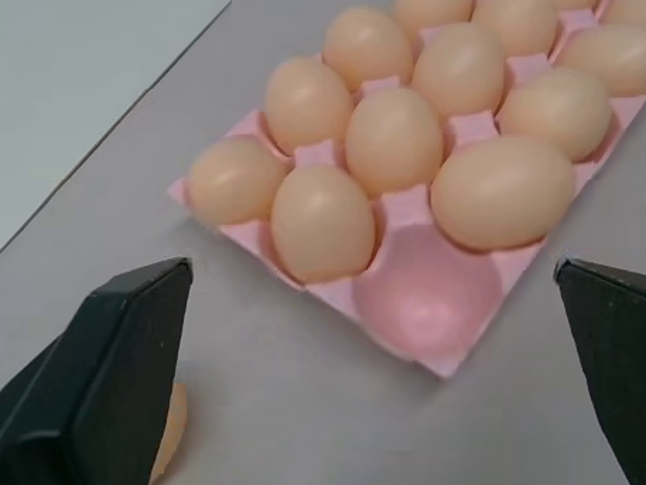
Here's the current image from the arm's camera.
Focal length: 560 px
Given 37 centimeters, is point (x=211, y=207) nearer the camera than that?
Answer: Yep.
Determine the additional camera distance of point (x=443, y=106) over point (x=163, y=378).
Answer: 14.3 centimeters.
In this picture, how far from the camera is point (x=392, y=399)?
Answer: 19.1 centimeters.
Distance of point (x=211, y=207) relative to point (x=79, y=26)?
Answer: 23.3 centimeters.
